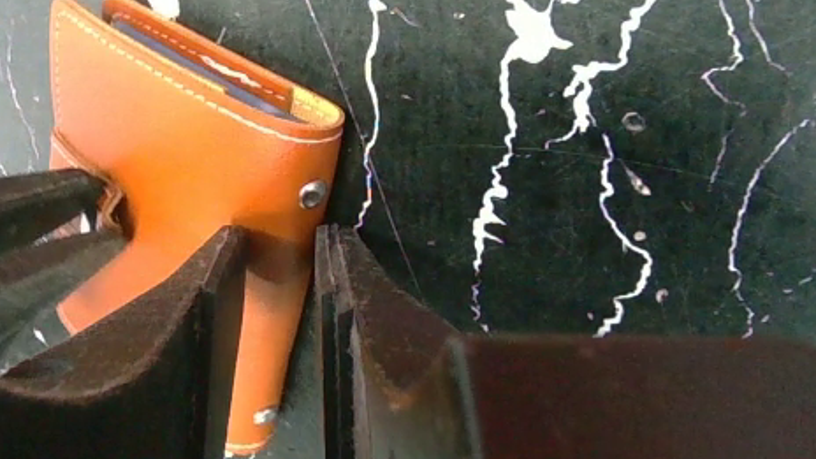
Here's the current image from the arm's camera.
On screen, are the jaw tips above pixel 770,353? Yes.
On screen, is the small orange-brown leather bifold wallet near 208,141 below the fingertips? No.
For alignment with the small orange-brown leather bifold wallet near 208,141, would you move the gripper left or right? My answer: left.
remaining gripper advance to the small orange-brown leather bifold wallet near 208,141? 1.1 cm more.
